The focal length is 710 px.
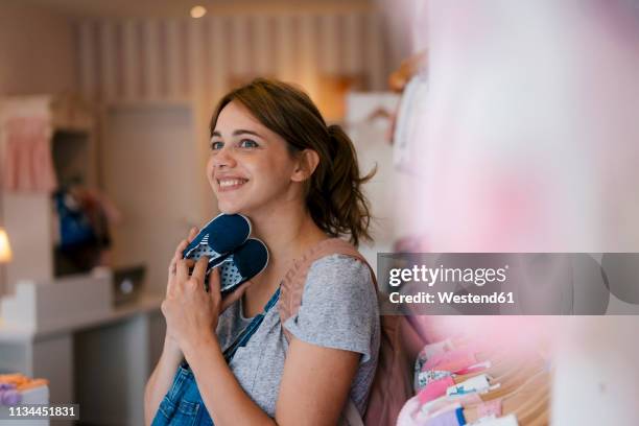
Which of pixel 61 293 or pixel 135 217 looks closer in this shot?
pixel 61 293

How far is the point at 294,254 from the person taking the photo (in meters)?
0.94

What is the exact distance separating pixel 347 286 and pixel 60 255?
301 centimetres

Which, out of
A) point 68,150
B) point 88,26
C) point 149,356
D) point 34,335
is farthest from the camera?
point 68,150

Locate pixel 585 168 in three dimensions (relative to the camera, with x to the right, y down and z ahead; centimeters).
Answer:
(30, -5, 80)

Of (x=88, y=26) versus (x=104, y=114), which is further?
(x=104, y=114)

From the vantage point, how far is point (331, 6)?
3.51 meters

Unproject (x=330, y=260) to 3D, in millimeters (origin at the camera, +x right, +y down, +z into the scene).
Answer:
(14, 59, 875)

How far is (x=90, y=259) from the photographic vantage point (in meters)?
3.69

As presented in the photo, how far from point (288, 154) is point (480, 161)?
0.24m

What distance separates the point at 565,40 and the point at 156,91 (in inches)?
134

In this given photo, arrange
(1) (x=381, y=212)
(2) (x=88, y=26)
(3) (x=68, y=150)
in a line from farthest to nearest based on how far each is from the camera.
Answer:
1. (3) (x=68, y=150)
2. (2) (x=88, y=26)
3. (1) (x=381, y=212)

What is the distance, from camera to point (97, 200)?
12.2 feet

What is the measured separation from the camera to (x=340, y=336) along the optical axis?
2.72 feet

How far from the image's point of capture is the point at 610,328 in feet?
2.67

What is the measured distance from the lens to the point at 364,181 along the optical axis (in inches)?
38.6

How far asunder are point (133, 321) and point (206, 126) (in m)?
1.58

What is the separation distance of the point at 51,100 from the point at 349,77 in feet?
5.02

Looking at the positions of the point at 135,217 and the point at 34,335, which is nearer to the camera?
the point at 34,335

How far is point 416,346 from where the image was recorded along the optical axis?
912mm

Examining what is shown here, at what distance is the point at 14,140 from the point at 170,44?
89cm

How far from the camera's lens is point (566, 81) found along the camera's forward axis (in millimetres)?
808

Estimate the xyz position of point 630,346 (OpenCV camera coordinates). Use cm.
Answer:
(35, 15, 81)
